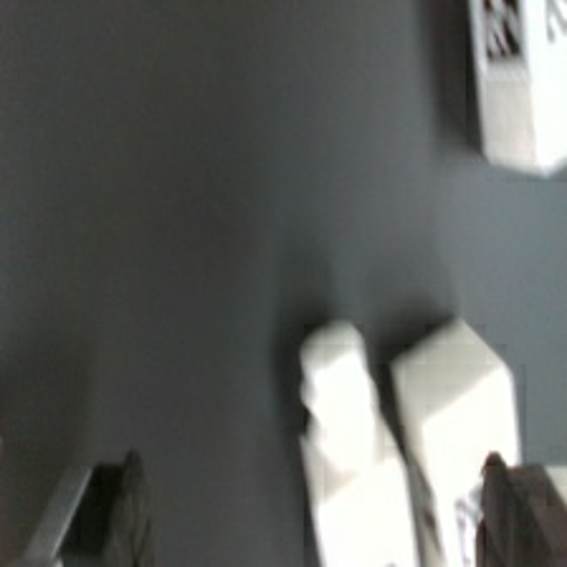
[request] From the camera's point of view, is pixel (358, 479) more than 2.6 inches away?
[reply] Yep
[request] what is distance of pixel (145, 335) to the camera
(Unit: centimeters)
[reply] Roughly 15 centimeters
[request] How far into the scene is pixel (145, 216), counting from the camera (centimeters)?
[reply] Roughly 14 centimeters
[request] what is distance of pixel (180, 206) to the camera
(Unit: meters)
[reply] Roughly 0.14 meters
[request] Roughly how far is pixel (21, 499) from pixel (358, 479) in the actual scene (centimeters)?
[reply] Roughly 13 centimeters
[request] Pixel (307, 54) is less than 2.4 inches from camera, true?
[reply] Nope
